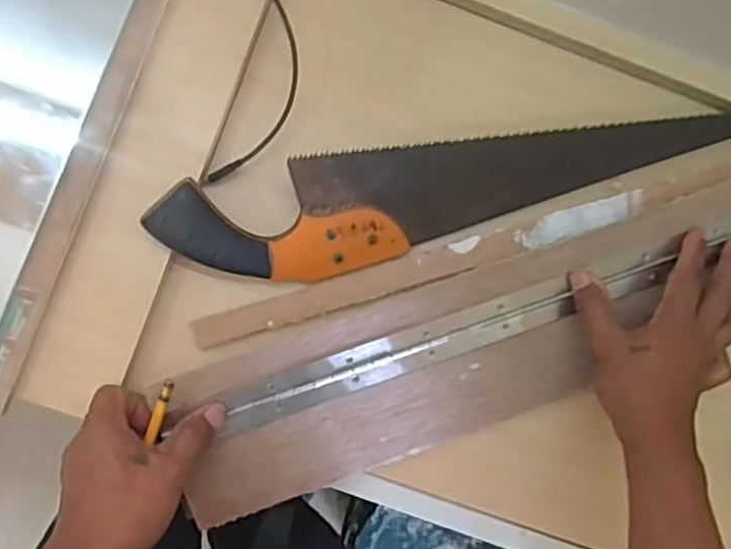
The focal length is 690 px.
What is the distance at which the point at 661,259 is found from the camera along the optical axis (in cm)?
54.8

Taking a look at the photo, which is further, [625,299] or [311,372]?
[625,299]

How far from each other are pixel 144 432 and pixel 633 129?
1.440ft

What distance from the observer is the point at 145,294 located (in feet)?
1.68

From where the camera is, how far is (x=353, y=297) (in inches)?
21.12

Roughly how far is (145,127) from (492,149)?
0.26 meters

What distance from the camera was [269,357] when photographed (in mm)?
497

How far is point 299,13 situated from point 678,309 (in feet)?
1.20

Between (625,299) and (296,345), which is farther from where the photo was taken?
(625,299)

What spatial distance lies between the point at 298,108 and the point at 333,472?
290 mm

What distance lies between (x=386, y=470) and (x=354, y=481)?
0.086ft

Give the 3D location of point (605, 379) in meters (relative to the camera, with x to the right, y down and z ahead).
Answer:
(0.168, 0.073, 0.489)

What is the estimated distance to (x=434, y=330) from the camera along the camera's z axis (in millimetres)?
515

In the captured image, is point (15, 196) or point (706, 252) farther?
point (706, 252)

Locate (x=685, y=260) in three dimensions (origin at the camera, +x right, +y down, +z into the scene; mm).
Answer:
(240, -10, 528)

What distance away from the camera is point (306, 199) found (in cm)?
51.4

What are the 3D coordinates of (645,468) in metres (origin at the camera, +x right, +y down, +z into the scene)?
(0.181, 0.126, 0.451)

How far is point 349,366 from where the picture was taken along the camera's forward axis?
0.51 metres

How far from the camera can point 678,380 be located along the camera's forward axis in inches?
18.55

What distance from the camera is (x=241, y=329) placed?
52.6 centimetres

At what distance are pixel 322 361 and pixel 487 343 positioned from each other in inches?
5.02
